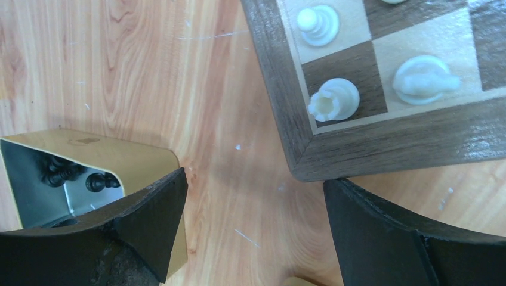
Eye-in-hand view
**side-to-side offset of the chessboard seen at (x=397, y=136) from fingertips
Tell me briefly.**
2.4 inches right, approximately.

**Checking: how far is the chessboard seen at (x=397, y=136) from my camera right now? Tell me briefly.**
Somewhere near 4.3 inches.

